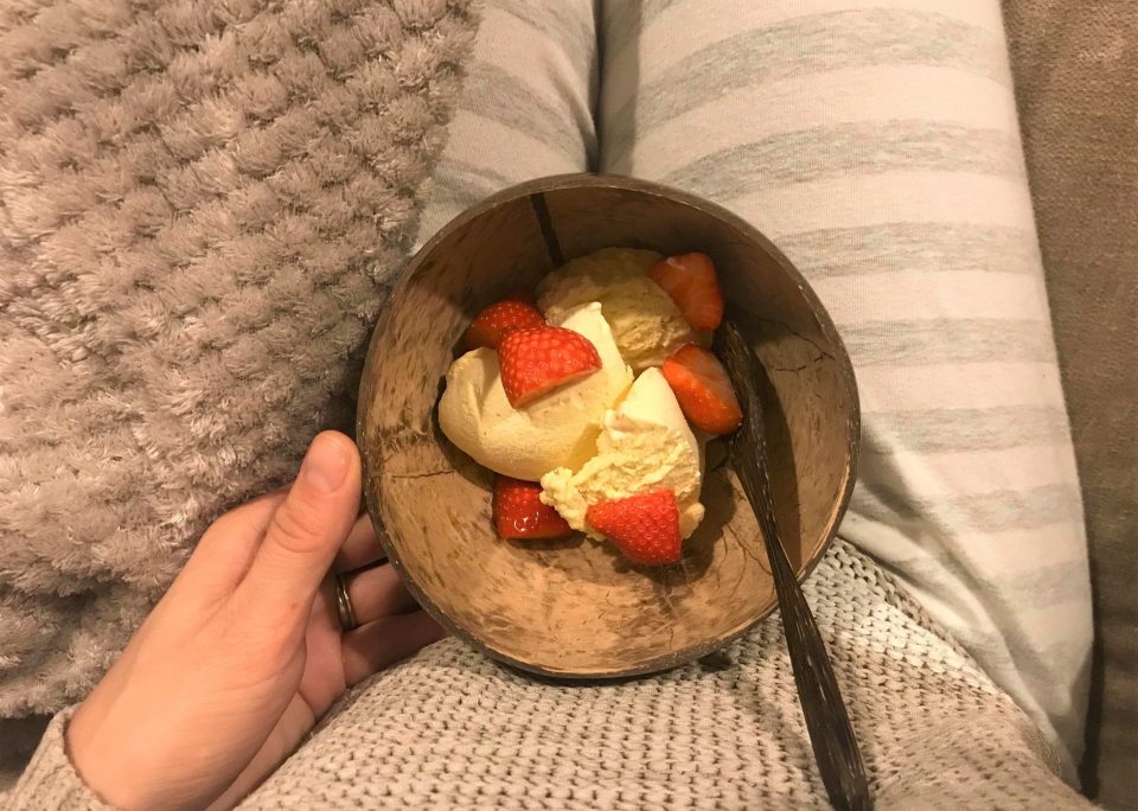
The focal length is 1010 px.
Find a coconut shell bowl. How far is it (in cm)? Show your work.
Pixel: (585, 573)
Endpoints: (556, 676), (641, 182)
Apparent size = sqrt((641 - 556)^2 + (676 - 182)^2) = 501 px
True size: about 13.9 cm
Distance from the camera = focal length * true size / apparent size = 1010 * 13.9 / 501 = 28.0 cm
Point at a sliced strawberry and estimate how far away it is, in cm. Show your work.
Pixel: (543, 362)
Endpoints: (502, 374), (594, 346)
Apparent size = sqrt((594 - 502)^2 + (374 - 346)^2) = 96 px
True size: about 2.6 cm
Distance from the camera = focal length * true size / apparent size = 1010 * 2.6 / 96 = 27.4 cm
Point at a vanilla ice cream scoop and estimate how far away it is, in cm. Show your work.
Pixel: (538, 419)
Endpoints: (451, 440), (631, 371)
Apparent size = sqrt((631 - 451)^2 + (440 - 371)^2) = 193 px
True size: about 5.5 cm
Distance from the camera = focal length * true size / apparent size = 1010 * 5.5 / 193 = 28.8 cm
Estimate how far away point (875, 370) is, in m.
0.307
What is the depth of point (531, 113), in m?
0.329
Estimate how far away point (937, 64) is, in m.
0.312
